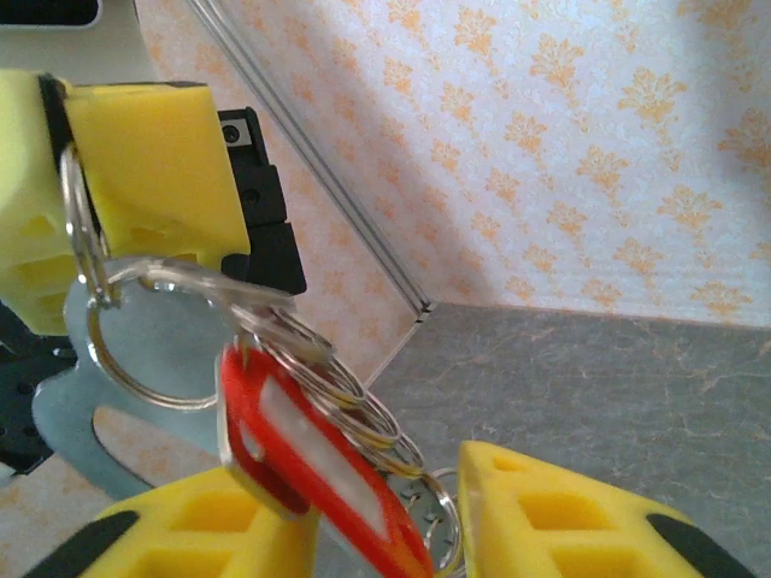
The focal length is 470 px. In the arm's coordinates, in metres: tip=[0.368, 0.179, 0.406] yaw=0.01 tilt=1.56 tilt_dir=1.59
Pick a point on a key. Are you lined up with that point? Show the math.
Key: at (307, 464)
Spot straight below the gripper: (392, 462)
Error right in the picture ~ 0.006 m (as if seen from straight overhead; perspective puts the point's pixel left of the landing spot)
Error up in the picture ~ -0.026 m
Picture right, in the arm's axes = (cos(yaw), sin(yaw)) = (cos(0.01), sin(0.01)) = (1.000, 0.010)
Picture up, in the arm's axes = (-sin(yaw), cos(yaw)) = (-0.010, 1.000)
Move = error right * picture right + error up * picture up = 0.006 * (1.000, 0.010) + (-0.026) * (-0.010, 1.000) = (0.006, -0.026) m
Goal = tip + move = (0.368, 0.179) + (0.006, -0.026) = (0.374, 0.153) m
Length of the move = sqrt(0.006**2 + (-0.026)**2) = 0.027 m
Lined up (within 0.02 m)? 0.027 >= 0.02, so no
